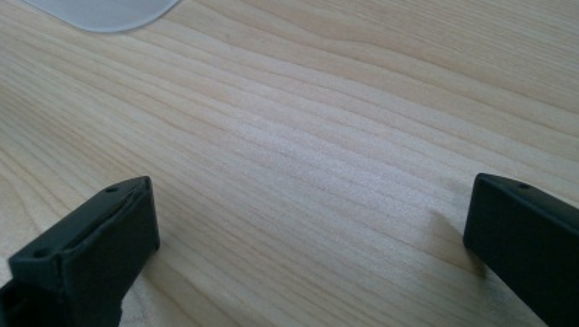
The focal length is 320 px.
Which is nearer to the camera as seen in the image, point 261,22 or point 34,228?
point 34,228

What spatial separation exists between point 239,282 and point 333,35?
0.107 m

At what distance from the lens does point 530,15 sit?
14.4 cm

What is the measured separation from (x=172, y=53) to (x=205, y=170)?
0.059m

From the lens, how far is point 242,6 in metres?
0.145

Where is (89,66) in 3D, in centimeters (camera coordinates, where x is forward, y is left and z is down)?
(12.8, 8.3, -4.0)

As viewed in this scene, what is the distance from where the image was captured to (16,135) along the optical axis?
11.3cm

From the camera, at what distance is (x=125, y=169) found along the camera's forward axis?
0.108 m

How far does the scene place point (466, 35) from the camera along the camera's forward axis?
0.138 m

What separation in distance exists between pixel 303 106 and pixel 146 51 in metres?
0.072

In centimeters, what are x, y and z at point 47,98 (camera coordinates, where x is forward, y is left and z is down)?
(12.1, 9.5, -2.6)

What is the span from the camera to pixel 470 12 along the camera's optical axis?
145mm

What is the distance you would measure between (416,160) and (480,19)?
3.27 inches

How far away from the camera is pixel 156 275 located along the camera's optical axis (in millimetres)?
92

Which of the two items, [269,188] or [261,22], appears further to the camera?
[261,22]

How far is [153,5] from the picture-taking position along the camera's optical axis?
0.476 ft

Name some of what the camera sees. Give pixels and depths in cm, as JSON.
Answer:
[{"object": "bin", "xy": [99, 3], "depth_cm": 14.5}]
